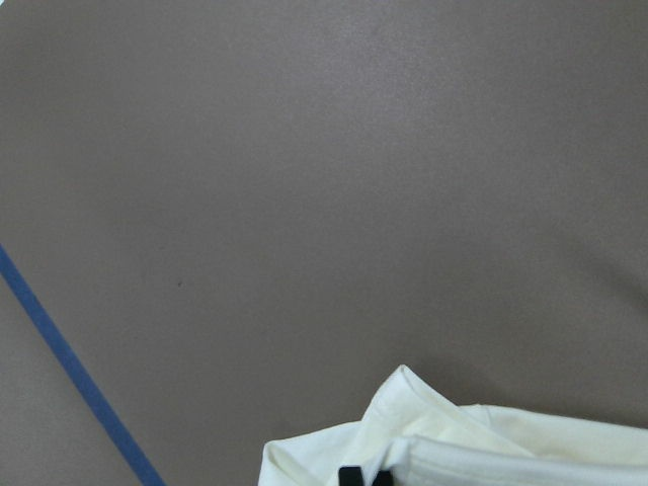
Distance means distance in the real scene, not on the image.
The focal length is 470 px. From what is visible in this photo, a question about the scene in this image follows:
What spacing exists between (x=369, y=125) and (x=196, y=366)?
142 millimetres

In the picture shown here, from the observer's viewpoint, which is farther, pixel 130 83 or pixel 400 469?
pixel 130 83

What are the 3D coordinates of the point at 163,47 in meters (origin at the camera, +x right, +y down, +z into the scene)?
(-0.088, -0.105, 0.253)

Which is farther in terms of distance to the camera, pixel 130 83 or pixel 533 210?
pixel 130 83

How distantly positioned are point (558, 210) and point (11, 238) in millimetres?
287

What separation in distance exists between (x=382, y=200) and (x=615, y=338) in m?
0.108

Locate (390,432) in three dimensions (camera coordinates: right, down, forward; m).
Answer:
(0.027, 0.078, 0.191)

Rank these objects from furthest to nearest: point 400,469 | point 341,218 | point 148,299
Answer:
point 148,299
point 341,218
point 400,469

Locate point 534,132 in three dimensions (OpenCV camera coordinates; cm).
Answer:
(8.8, -4.6, 19.7)

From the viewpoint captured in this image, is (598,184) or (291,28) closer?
(598,184)

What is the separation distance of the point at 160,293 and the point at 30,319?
8.4cm

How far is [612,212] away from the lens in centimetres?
18.6

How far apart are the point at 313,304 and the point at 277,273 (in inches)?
0.89

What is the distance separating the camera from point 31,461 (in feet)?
0.819

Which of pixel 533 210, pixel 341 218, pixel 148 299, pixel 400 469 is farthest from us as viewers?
pixel 148 299

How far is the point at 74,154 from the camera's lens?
0.262 meters

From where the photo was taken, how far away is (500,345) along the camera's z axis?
19.2 cm

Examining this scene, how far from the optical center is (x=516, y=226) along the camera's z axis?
7.68 inches

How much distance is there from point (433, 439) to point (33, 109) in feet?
0.913

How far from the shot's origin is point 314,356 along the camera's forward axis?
0.213 meters

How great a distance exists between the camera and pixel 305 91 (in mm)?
228

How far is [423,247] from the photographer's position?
0.671 feet

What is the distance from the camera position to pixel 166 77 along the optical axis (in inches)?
9.87
